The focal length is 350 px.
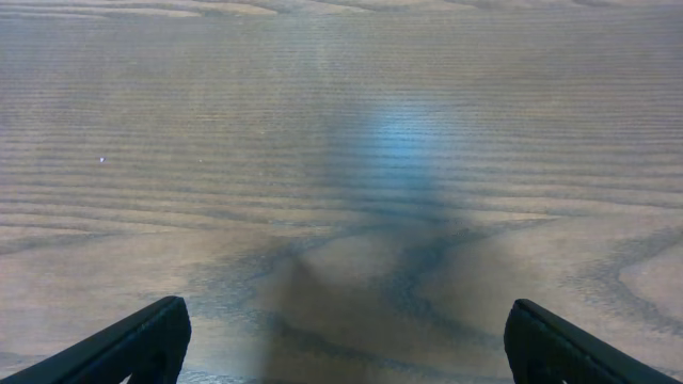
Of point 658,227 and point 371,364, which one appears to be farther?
point 658,227

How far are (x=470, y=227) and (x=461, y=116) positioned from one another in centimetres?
7.8

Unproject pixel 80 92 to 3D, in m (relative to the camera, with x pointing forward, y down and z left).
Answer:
(0.245, -0.072, 0.188)

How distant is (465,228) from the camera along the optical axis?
0.648 ft

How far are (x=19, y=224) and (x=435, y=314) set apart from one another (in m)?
0.245

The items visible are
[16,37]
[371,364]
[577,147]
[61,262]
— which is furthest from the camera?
[16,37]

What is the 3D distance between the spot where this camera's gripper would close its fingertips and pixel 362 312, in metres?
0.090

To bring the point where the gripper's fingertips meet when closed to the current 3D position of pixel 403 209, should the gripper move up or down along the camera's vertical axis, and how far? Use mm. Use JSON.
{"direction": "up", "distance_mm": 24}

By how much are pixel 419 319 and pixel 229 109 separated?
0.179 metres

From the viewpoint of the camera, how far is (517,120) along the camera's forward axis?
0.228 meters

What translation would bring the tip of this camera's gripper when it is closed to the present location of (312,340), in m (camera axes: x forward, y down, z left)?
(0.080, 0.041, 0.015)

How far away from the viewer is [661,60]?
0.247m

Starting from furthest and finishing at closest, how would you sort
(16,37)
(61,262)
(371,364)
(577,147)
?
(16,37) > (577,147) > (61,262) > (371,364)

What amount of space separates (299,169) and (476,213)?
0.109 m

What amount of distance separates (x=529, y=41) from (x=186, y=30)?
0.865 feet

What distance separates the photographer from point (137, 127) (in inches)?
9.10

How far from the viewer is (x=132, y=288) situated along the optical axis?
0.614ft

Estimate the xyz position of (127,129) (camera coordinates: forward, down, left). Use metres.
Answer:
(0.231, -0.043, 0.145)

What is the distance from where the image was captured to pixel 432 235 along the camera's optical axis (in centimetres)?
19.6

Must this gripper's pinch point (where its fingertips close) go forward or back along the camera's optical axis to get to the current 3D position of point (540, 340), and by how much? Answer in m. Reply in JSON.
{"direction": "back", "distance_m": 0.017}

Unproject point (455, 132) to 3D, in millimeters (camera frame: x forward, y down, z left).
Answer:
(225, -39, -72)

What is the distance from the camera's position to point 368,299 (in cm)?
18.3

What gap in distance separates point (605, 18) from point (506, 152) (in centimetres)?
15.6

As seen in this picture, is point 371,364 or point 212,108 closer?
point 371,364

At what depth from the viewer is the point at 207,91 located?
24.3 centimetres

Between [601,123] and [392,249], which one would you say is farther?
[601,123]

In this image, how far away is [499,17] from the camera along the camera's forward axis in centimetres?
26.9
